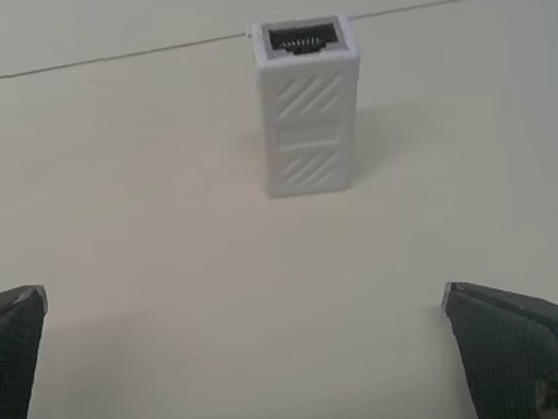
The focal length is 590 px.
how far is it the surface at <347, 83> to the upright white coupler @ <305, 107>
(in mm) Just the number.
9

How much distance separates the camera from the surface at <237, 337>, in mm? Just the number.
104

What's the camera's distance to the upright white coupler @ <305, 107>, in mm? Just the number.
115

Is the surface at <116, 382> in front of the surface at <86, 75>, as seen from the camera? Yes or no?
Yes.

In this picture, how far from the camera is the surface at <347, 83>, in mm? Just the number.
113

what's the real distance the surface at <249, 329> to the surface at <410, 326>
(in mm) Just the number.
28

Is it more than 80 mm from the camera to the surface at <249, 329>? Yes or no?
Yes.

From where this photo was taken, how far away is the surface at <275, 182>, in mm? Just the number.
125

